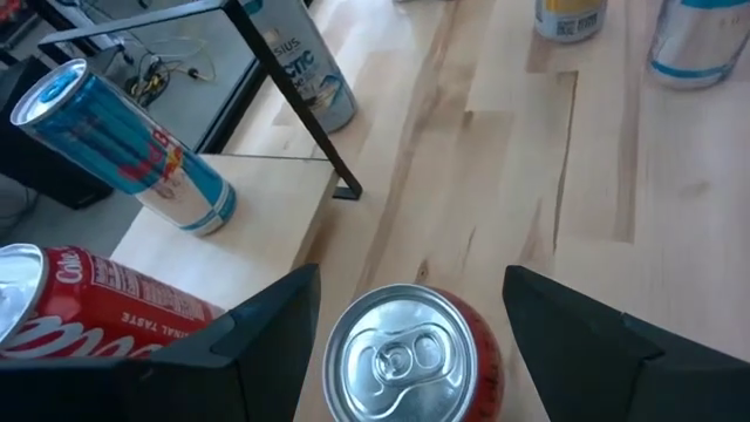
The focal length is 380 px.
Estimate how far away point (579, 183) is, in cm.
26.5
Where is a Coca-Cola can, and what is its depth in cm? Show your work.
Pixel: (413, 363)
Opposite edges: (326, 353), (499, 353)
Size in pixels = 499 - 326 = 173 px
True size: about 6.1 cm
Depth = focal length * true size / size in pixels = 380 * 6.1 / 173 = 13.4 cm
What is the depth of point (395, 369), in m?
0.12
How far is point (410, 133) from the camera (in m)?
0.35
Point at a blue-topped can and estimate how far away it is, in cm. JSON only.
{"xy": [74, 111], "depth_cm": 20.7}
